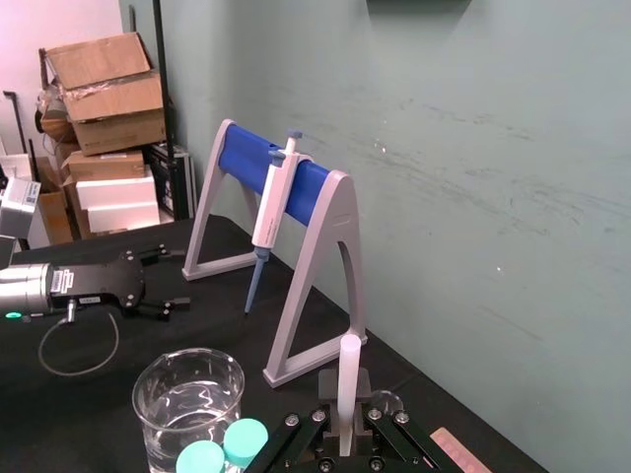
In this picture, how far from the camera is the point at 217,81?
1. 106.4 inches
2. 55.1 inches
2
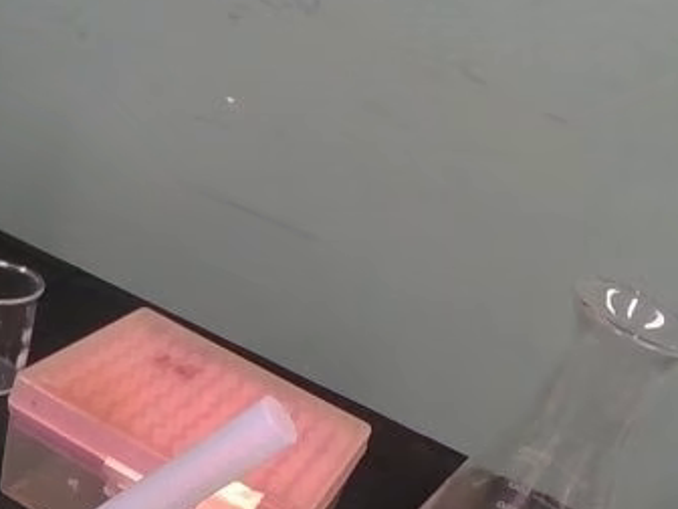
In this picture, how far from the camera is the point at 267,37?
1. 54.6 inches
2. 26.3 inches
2
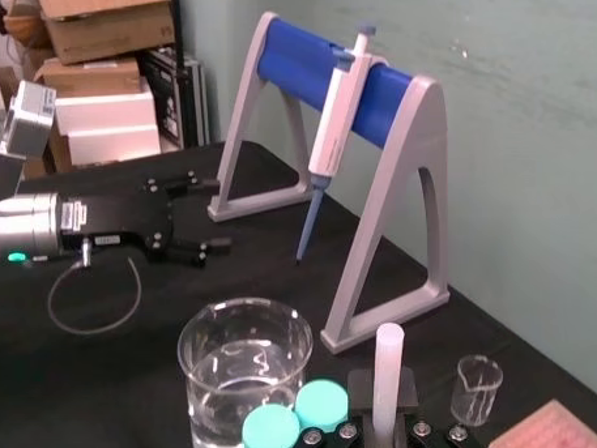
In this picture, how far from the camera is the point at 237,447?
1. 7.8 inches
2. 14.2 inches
2
